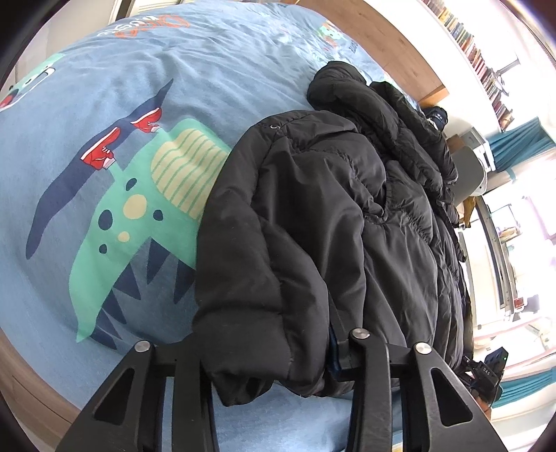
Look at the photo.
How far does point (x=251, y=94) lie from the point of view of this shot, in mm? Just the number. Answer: 226
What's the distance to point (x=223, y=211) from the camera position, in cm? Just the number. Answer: 11.2
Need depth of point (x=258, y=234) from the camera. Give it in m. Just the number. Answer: 0.106
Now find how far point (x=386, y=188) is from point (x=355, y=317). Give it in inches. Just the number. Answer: 6.4
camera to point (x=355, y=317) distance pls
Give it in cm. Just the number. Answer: 11.4
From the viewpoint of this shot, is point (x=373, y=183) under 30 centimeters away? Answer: Yes
